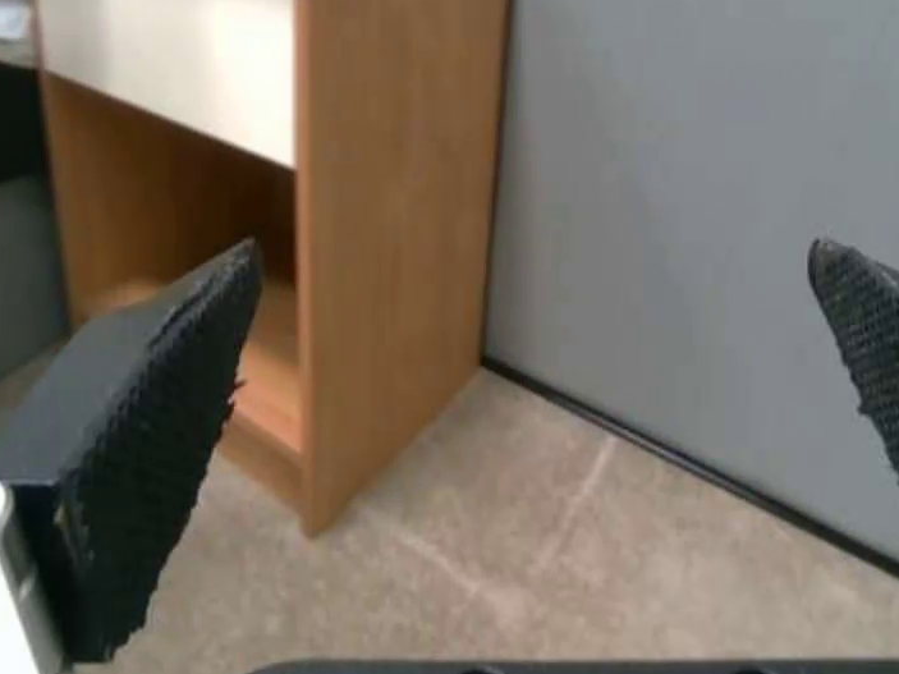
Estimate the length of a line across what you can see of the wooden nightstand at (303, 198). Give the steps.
Physical size ~ 51.3 cm
Edges: (53, 179), (492, 213)
Size in pixels = sqrt((492 - 53)**2 + (213 - 179)**2) = 440 px
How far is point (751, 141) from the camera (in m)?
0.640
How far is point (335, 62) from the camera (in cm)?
51.4
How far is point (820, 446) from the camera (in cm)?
67.8
